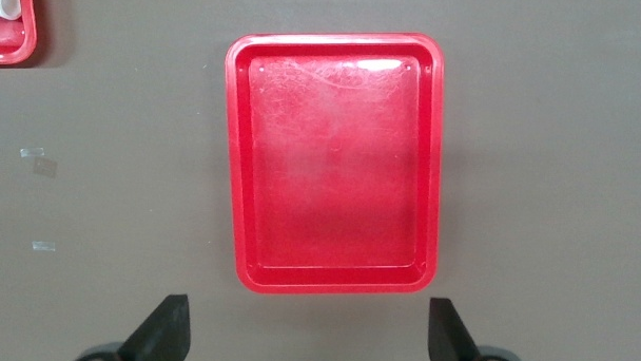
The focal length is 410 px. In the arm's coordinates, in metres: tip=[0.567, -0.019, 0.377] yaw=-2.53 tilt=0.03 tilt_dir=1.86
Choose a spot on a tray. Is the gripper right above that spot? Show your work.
Tray: pixel (332, 168)
Where the gripper would land: (331, 162)
Offset right in the picture ≈ 0.001 m
Offset up in the picture ≈ -0.008 m
Picture right, in the arm's axes = (cos(yaw), sin(yaw)) = (cos(-2.53), sin(-2.53)) = (-0.819, -0.574)
Picture up, in the arm's axes = (-sin(yaw), cos(yaw)) = (0.574, -0.819)
Move = offset right × picture right + offset up × picture up = 0.001 × (-0.819, -0.574) + (-0.008) × (0.574, -0.819) = (-0.005, 0.006) m
New position = tip + move = (0.567, -0.019) + (-0.005, 0.006) = (0.562, -0.013) m
Length of the move = √((-0.005)² + 0.006²) = 0.008 m
Lined up (within 0.02 m)? 0.008 < 0.02, so yes
